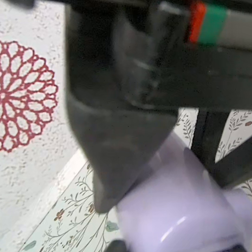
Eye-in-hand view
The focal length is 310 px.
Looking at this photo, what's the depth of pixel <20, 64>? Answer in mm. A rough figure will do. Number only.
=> 559
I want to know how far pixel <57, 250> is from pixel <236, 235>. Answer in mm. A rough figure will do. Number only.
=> 436
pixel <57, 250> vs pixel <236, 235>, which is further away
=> pixel <57, 250>
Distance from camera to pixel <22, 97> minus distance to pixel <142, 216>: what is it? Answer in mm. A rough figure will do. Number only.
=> 474
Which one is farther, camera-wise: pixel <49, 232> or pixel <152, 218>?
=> pixel <49, 232>
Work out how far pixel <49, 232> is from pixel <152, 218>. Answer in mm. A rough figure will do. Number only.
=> 477
